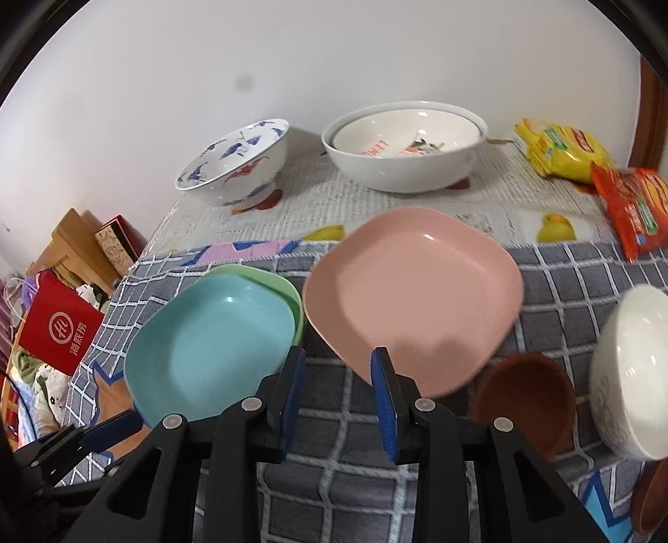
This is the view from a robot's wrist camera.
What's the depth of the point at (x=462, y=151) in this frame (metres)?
Close to 0.203 m.
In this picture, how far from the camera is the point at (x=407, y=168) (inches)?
8.7 in, roughly.
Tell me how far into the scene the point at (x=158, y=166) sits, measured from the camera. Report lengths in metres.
It's about 0.448 m away.
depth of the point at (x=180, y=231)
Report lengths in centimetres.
I'd estimate 37.6 cm.
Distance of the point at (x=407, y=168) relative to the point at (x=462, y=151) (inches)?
2.2 in or so.
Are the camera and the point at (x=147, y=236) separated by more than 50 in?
no
